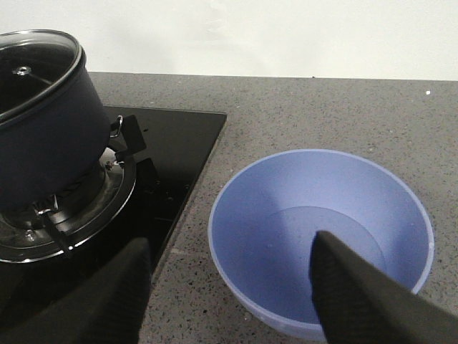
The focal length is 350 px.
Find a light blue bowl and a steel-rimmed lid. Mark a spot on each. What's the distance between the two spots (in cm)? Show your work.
Light blue bowl: at (295, 193), depth ≈ 31.0 cm
Steel-rimmed lid: at (26, 48), depth ≈ 33.3 cm
Gap across the image ≈ 28.4 cm
Depth gap = 33.3 − 31.0 = 2.3 cm
Total distance = √(gap across the image² + depth gap²) = √(28.4² + 2.3²) = 28.5 cm
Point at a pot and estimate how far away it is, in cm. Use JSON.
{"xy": [54, 122], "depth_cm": 27.7}
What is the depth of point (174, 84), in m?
0.549
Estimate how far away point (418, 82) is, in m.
0.467
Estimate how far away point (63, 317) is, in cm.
7.0
